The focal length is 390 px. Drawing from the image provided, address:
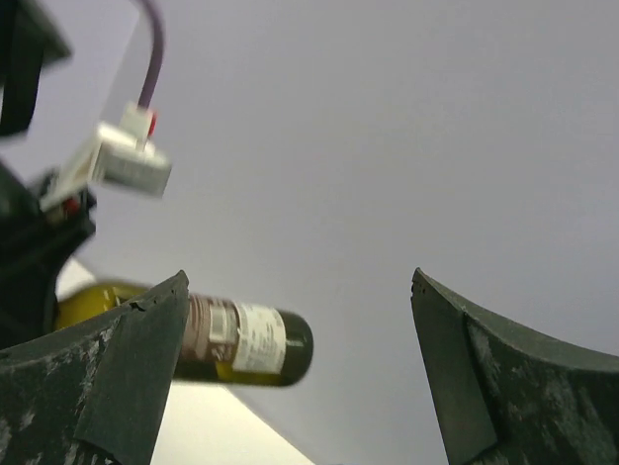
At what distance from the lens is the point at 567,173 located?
1.973ft

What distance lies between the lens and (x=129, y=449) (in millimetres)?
102

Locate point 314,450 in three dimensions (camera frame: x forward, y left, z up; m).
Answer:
(0.779, -0.011, -0.442)

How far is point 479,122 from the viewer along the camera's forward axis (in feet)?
2.08

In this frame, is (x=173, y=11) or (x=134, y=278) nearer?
(x=173, y=11)

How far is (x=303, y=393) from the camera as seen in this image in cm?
77.7

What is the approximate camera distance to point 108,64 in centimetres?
82.0

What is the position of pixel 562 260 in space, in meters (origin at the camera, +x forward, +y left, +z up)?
(0.616, -0.409, -0.046)

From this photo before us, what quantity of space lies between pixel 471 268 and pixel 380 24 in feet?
1.48

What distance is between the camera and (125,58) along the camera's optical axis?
83.5 centimetres

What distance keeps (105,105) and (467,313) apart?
96.5cm

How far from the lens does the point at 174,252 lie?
0.84m

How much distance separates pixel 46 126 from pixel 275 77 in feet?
1.57

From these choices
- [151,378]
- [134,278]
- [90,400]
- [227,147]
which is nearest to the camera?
[90,400]

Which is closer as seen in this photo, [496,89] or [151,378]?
[151,378]

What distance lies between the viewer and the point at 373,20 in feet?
2.20

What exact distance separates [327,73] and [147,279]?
0.58 metres

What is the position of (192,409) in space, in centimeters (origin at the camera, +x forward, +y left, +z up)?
(72.8, 22.1, -33.2)

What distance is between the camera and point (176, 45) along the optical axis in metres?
0.80

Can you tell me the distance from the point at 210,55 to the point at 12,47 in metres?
0.65

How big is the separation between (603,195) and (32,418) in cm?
73.0

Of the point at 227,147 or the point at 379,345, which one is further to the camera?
the point at 227,147

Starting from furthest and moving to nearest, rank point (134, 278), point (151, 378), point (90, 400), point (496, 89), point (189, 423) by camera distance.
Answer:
point (134, 278) → point (189, 423) → point (496, 89) → point (151, 378) → point (90, 400)
